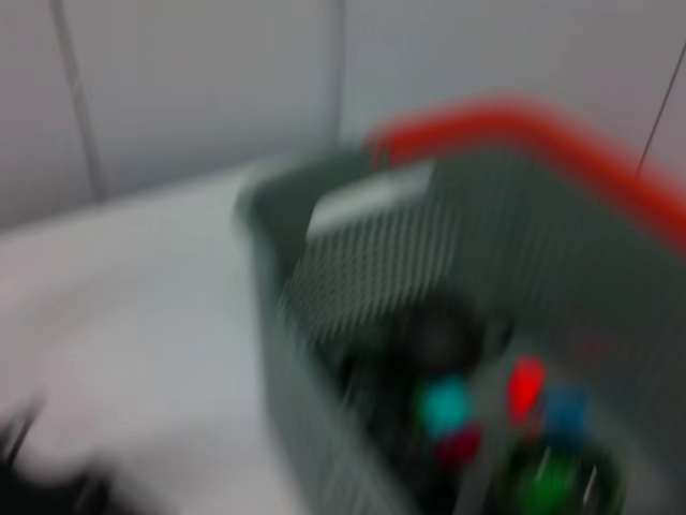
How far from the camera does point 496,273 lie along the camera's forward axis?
22.40 inches

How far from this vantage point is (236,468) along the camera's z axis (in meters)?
0.500

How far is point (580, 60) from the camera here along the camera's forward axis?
49.0cm

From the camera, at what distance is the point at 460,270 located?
58.5cm

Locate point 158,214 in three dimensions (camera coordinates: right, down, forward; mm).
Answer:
(-213, -51, 725)

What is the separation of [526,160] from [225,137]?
0.407 metres

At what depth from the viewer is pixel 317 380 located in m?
0.368

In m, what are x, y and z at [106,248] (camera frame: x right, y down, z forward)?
(-0.252, -0.012, 0.679)

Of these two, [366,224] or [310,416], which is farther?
[366,224]

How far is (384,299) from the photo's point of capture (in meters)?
0.568

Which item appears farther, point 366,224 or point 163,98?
point 163,98

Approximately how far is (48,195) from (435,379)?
1.595ft

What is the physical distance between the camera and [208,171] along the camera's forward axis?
0.807 meters

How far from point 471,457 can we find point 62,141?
52.7 cm

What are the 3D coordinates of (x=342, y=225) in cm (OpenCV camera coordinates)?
(-0.5, -2.6, 49.7)

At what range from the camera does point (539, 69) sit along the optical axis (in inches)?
20.67

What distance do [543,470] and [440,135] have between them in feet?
0.863

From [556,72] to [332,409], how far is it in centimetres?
32.7

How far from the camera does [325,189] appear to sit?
0.463 meters

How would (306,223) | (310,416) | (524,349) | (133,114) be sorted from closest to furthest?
(310,416), (306,223), (524,349), (133,114)

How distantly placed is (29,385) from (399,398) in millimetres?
309

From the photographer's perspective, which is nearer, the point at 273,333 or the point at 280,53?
the point at 273,333

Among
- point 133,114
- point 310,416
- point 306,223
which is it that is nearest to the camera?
point 310,416
